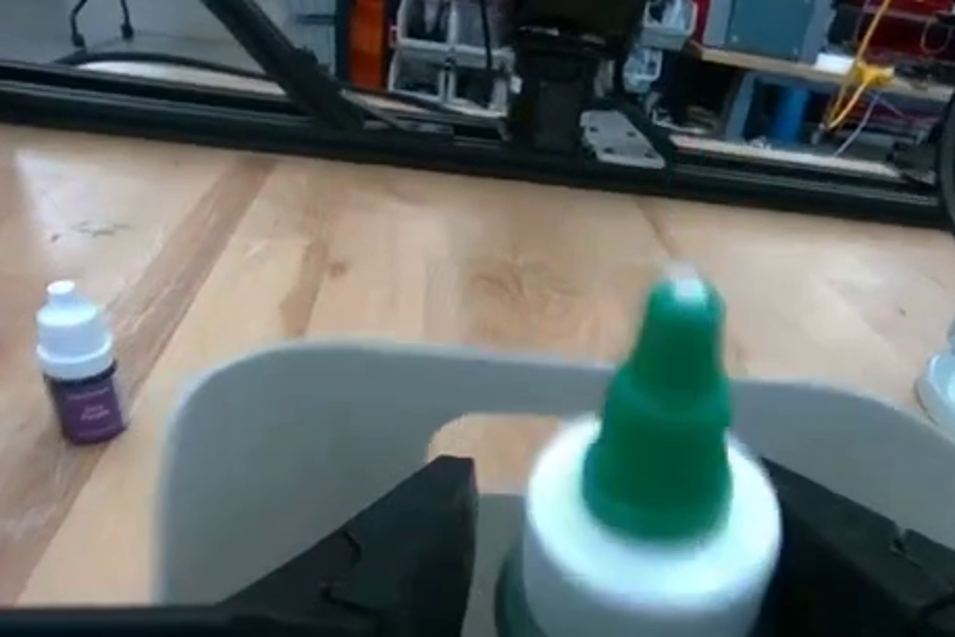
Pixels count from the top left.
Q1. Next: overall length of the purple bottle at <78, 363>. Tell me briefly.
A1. 4.8 centimetres end to end.

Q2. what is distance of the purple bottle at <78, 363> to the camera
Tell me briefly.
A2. Estimated at 18.6 centimetres.

